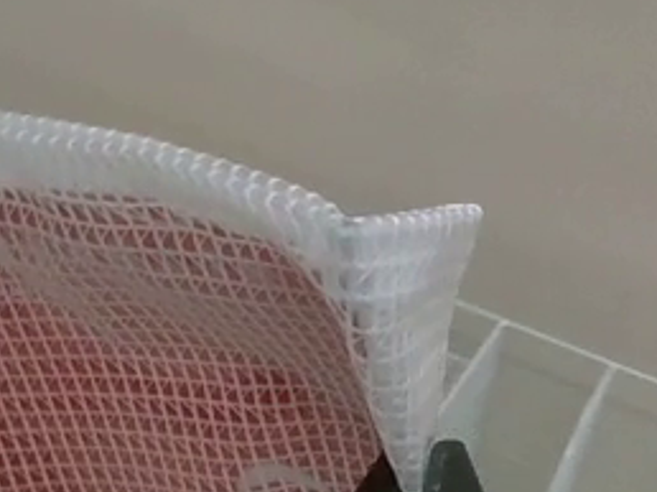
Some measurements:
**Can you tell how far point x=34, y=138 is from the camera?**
135 millimetres.

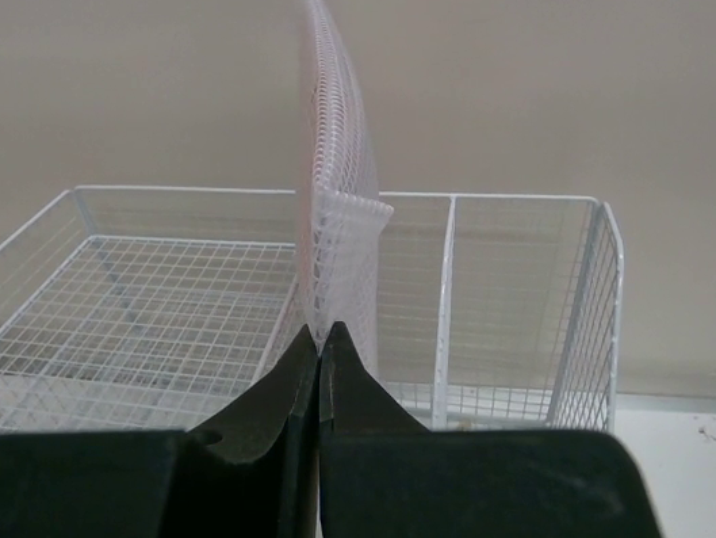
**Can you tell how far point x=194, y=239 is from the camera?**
445 millimetres.

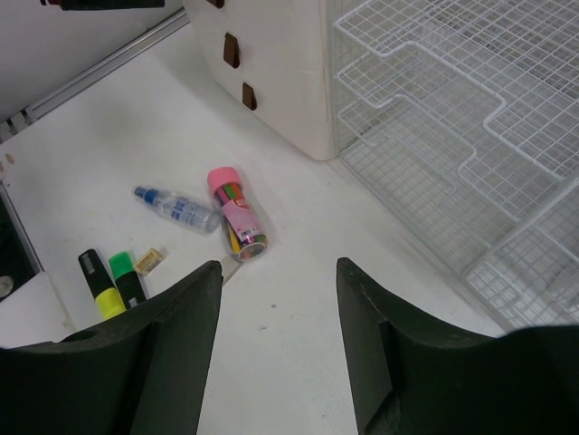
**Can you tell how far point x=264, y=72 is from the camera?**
417 millimetres.

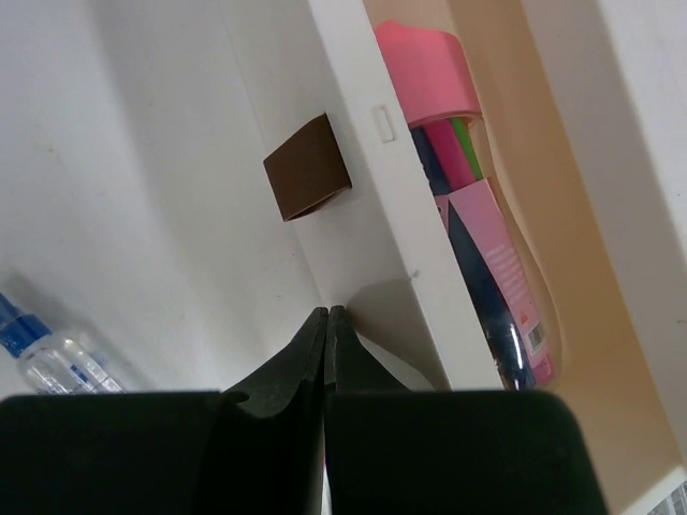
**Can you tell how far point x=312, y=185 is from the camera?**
109 millimetres.

